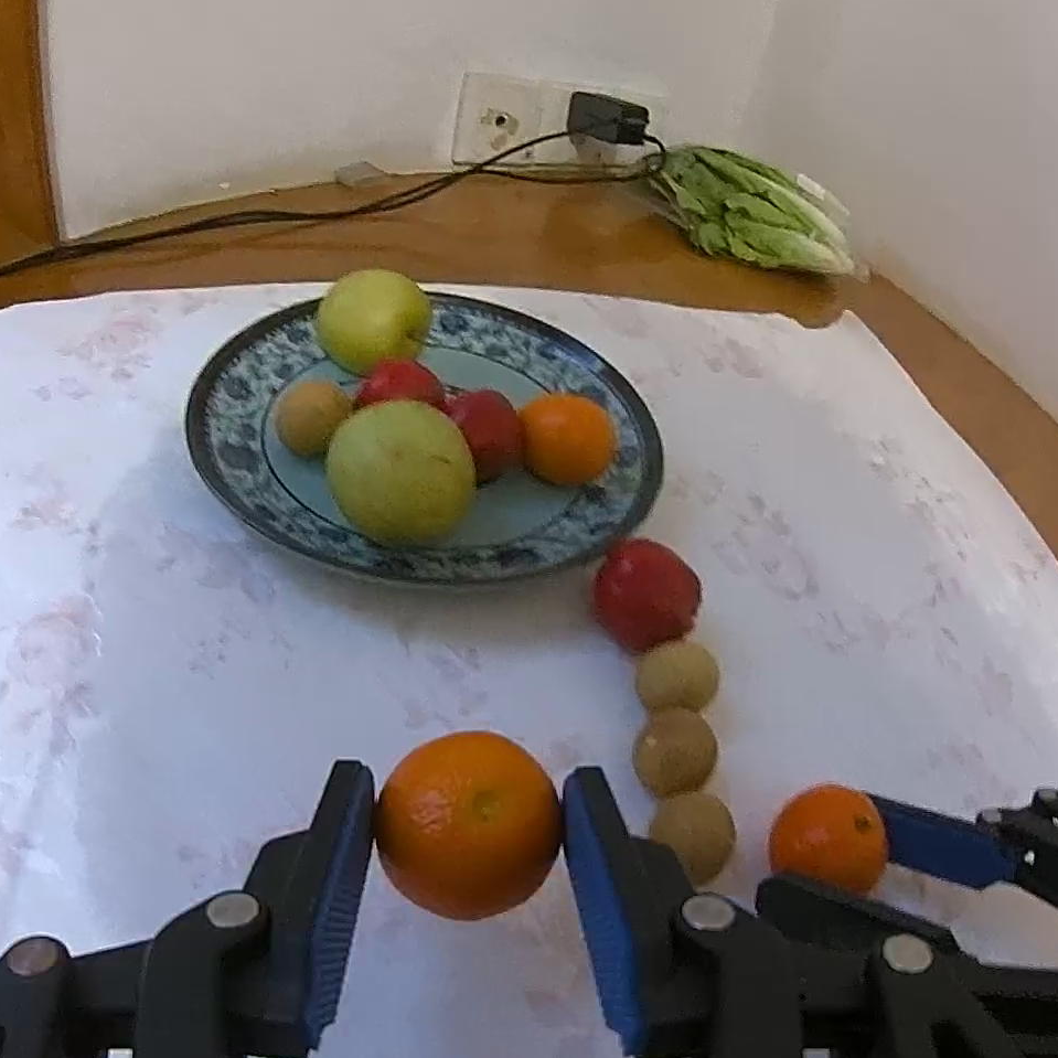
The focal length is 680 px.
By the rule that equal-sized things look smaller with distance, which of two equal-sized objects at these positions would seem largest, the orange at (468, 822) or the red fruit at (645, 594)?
the orange
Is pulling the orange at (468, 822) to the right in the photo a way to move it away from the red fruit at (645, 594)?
no
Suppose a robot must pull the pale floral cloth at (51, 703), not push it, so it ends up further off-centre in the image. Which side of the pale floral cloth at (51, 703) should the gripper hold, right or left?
left
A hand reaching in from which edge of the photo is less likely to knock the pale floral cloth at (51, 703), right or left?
right
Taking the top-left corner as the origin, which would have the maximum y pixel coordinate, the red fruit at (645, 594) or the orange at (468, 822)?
the orange
